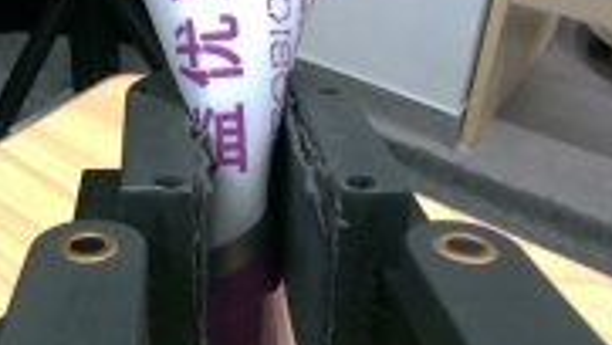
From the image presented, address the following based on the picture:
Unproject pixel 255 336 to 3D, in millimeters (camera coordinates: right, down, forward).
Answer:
(-7, 21, 100)

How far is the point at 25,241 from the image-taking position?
1.334 ft

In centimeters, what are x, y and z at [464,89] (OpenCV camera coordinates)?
(29.8, -16.3, 148.8)

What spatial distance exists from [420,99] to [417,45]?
113 millimetres

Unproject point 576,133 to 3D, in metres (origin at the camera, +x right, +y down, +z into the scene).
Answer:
(0.534, -0.085, 1.608)

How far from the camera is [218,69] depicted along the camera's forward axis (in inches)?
3.46

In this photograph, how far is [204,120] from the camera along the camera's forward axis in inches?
3.53

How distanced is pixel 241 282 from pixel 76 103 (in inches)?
17.98

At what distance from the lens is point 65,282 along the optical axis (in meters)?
0.065

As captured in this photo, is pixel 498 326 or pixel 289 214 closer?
pixel 498 326

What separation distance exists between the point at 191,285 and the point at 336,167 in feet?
0.066

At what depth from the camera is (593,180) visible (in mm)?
1491

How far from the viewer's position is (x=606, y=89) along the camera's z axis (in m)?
1.757

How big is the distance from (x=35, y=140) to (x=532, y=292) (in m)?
0.460

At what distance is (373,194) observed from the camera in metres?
0.078

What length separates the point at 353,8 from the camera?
1.503 metres

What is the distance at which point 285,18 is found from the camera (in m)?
0.088

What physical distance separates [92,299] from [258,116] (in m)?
0.036

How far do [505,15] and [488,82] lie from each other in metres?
0.140
